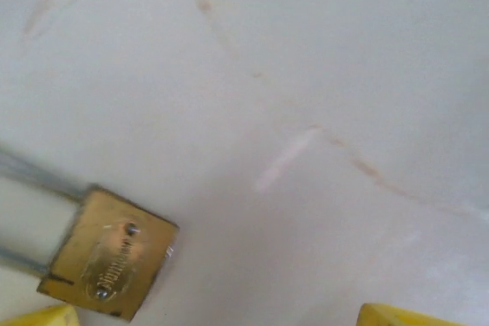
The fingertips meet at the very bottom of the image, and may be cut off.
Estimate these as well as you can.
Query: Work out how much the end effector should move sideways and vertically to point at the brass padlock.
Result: left: 29 mm and up: 18 mm
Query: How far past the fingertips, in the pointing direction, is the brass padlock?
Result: 7 mm
